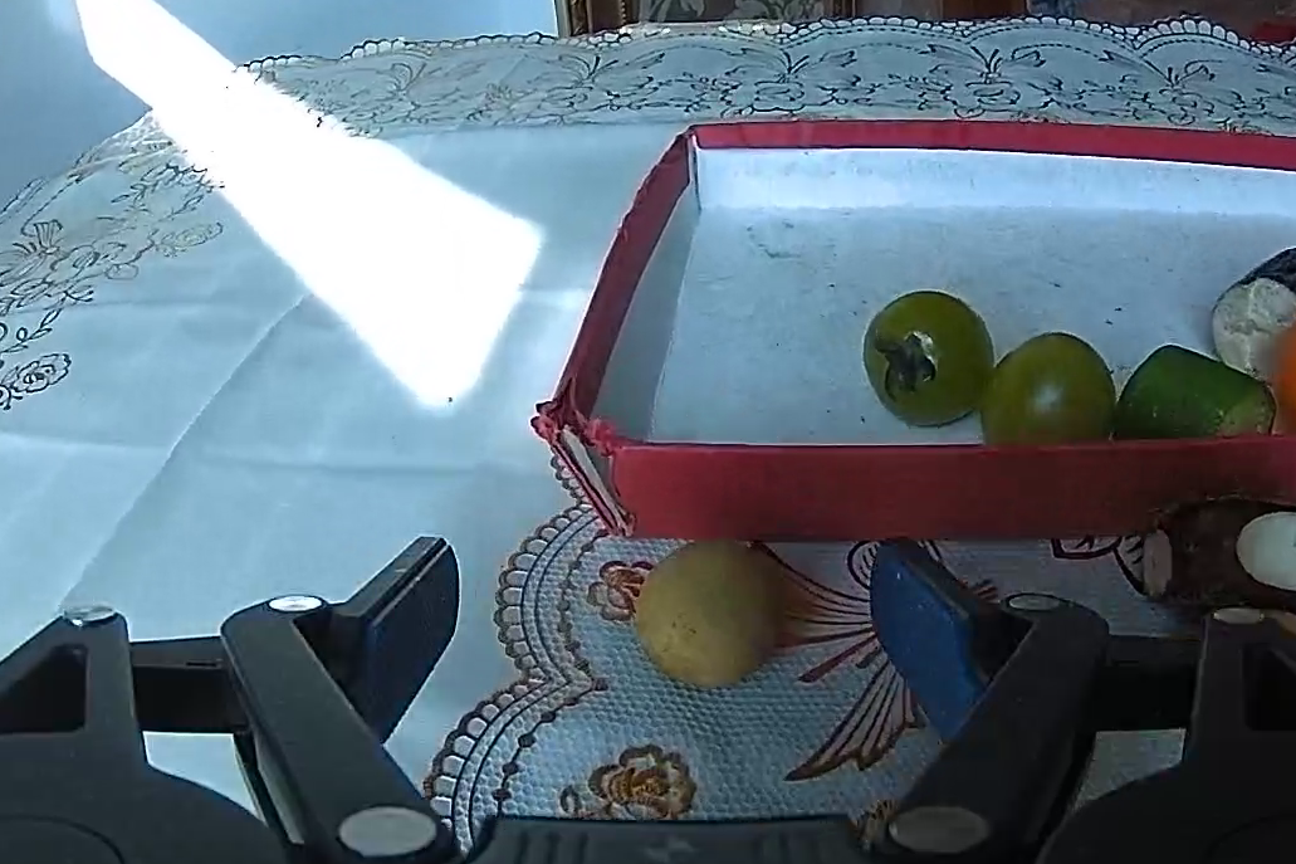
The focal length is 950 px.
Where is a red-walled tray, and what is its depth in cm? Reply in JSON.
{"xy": [1054, 474], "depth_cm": 18.0}
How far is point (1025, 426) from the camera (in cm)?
20.1
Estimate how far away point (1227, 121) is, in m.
0.434
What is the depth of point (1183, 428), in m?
0.187
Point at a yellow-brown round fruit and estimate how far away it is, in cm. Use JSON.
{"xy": [707, 610], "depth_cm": 16.5}
